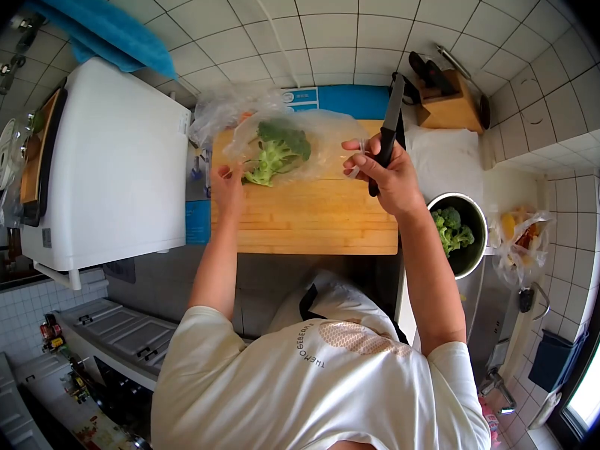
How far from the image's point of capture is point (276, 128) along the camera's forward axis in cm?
39.5

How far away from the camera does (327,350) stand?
0.818ft

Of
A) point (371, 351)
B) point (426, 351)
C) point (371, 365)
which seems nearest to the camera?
point (371, 365)

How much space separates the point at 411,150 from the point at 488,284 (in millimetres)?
566

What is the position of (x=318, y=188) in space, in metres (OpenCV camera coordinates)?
(0.041, -0.081, 0.513)

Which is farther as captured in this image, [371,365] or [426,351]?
[426,351]

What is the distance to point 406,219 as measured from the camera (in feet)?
0.935

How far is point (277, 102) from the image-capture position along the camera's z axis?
1.530ft

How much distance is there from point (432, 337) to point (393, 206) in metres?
0.210

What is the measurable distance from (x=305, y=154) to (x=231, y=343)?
0.373 meters

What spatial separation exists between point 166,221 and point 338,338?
1.387 ft

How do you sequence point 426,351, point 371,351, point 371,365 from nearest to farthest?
point 371,365 < point 371,351 < point 426,351

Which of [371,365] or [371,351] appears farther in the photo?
[371,351]

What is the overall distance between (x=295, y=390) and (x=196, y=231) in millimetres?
503

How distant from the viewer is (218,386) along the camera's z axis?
19.3 cm

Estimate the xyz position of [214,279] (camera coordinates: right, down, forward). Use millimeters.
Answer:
(-152, 97, 386)

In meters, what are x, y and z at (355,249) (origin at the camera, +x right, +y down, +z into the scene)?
(0.121, 0.054, 0.492)

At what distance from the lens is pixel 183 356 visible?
0.236 metres

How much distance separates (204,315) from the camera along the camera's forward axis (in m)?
0.321

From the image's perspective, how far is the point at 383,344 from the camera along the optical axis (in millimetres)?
270

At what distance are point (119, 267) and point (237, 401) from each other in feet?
7.041

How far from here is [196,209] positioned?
0.581 metres
